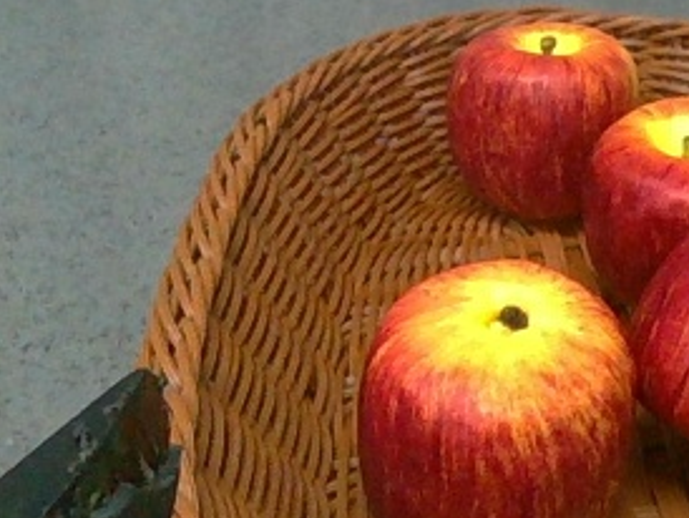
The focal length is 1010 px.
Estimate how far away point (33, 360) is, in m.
0.32
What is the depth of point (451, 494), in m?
0.22
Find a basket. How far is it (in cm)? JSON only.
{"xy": [255, 207], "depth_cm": 29.9}
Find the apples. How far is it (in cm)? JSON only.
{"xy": [494, 423], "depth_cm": 21.7}
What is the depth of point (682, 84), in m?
0.41
